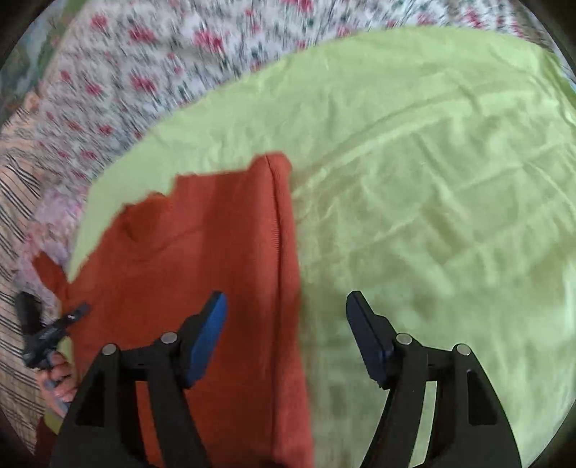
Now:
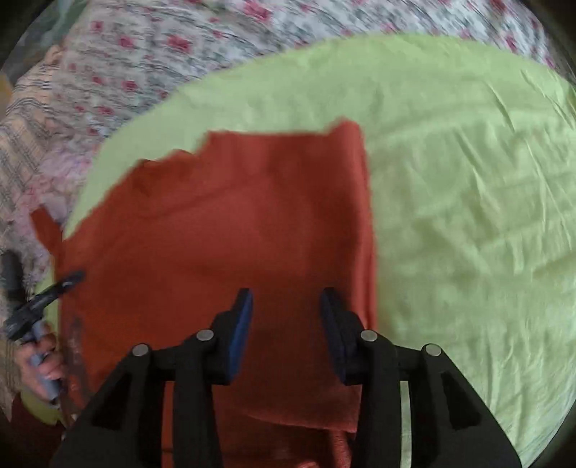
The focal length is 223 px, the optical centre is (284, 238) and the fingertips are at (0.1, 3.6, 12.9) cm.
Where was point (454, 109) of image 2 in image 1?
[412, 110]
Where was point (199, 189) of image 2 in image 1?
[175, 229]
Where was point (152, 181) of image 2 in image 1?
[135, 224]
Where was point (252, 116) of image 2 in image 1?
[216, 149]
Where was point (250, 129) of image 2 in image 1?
[215, 163]
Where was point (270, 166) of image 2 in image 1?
[229, 200]
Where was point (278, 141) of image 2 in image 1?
[232, 177]
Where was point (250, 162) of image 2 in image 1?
[213, 199]
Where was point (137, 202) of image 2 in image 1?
[126, 245]
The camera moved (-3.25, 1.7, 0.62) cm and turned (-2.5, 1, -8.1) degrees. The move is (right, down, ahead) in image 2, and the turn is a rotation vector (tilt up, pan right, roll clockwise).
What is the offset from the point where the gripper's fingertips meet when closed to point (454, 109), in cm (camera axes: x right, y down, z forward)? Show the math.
Same point in image 1: (412, 110)
Lens distortion: too large to triangulate
Estimated depth ≈ 13.4 cm
Right of the camera ≈ 15.7 cm
Down from the camera ≈ -11.9 cm
From the fingertips = (right, down, depth) - fingertips = (15.7, -11.9, 13.4) - (0.1, 3.6, 12.9) = (15.6, -15.5, 0.5) cm
Between the fingers? no
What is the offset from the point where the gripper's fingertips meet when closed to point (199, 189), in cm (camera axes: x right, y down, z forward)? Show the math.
Same point in image 1: (175, 229)
Lens distortion: too large to triangulate
Estimated depth ≈ 20.5 cm
Right of the camera ≈ -8.4 cm
Down from the camera ≈ -4.8 cm
From the fingertips = (right, down, depth) - fingertips = (-8.4, -4.8, 20.5) - (0.1, 3.6, 12.9) = (-8.5, -8.4, 7.6) cm
Between the fingers? no
